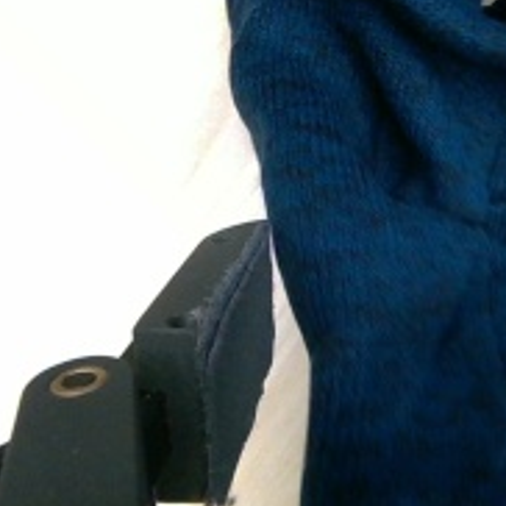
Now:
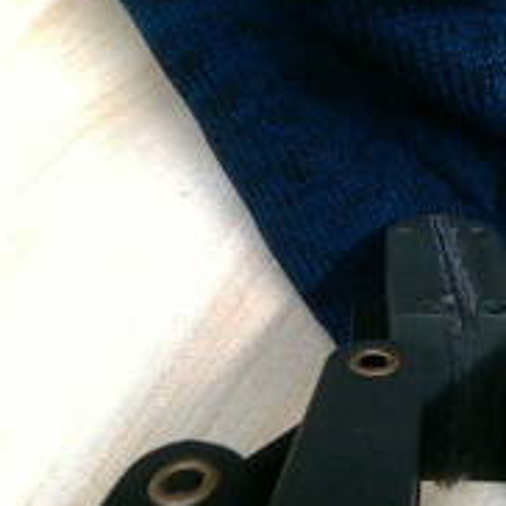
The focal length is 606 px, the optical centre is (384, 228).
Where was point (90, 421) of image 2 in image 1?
out of view
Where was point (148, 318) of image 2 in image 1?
out of view
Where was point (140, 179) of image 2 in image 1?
out of view
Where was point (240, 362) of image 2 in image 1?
out of view
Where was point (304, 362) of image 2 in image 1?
out of view
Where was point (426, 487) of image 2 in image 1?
out of view
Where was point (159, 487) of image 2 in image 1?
on the gripper
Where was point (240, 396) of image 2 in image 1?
out of view
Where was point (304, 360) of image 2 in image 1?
out of view
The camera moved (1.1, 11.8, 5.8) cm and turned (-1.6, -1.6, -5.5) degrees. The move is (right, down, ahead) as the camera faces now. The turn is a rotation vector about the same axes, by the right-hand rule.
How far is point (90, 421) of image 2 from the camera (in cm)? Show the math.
Match in image 1: out of view, so can't triangulate
Depth by eye ≈ 10.7 cm
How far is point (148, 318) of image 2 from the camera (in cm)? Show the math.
Match in image 1: out of view, so can't triangulate
Depth by eye ≈ 11.2 cm
